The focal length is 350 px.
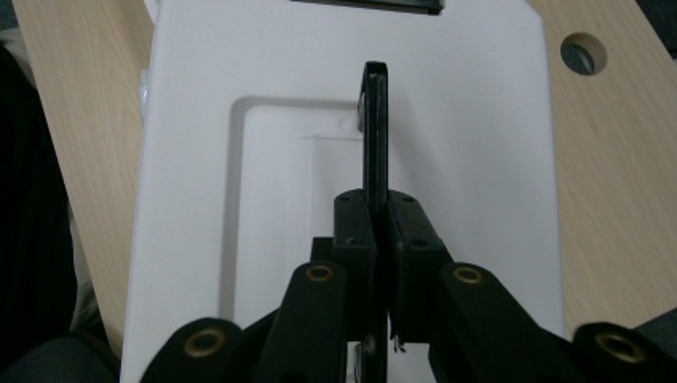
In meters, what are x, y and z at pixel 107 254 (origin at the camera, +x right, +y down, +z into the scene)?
(-0.200, 0.055, 0.300)

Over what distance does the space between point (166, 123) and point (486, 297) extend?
12.8cm

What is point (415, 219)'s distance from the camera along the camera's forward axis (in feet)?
0.277

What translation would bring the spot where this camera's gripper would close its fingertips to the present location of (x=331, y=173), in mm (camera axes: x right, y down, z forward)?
(-11, -14, 25)

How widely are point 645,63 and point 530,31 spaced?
0.304 m

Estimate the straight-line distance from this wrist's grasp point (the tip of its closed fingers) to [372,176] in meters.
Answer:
0.022

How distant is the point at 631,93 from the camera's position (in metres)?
0.347

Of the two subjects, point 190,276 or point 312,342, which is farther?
point 190,276

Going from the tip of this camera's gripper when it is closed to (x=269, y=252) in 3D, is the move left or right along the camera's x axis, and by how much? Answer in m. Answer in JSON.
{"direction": "left", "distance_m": 0.035}

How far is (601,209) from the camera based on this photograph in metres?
0.321

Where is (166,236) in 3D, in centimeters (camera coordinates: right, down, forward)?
(-6.2, 1.7, 12.6)

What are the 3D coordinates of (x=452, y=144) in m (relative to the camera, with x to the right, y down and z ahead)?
(0.047, -0.019, 0.141)

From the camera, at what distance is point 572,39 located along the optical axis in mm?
365

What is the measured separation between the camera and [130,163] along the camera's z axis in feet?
1.037

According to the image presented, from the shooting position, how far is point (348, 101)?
0.469 feet

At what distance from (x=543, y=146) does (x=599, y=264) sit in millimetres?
240

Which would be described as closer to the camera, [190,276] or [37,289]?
[190,276]

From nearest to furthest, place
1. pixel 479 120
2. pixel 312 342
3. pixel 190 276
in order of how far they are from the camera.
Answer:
pixel 312 342 → pixel 190 276 → pixel 479 120

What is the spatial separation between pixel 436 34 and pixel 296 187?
0.092 meters

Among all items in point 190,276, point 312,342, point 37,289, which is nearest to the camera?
point 312,342

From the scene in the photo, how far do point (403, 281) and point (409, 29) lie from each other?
0.120 metres

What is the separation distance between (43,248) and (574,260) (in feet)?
1.701

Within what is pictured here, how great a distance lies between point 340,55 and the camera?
14.7 centimetres

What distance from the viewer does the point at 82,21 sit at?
0.343 meters

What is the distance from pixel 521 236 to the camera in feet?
0.441

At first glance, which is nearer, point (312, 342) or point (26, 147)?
point (312, 342)

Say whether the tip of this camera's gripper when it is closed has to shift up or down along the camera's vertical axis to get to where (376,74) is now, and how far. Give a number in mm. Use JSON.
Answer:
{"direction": "up", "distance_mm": 38}
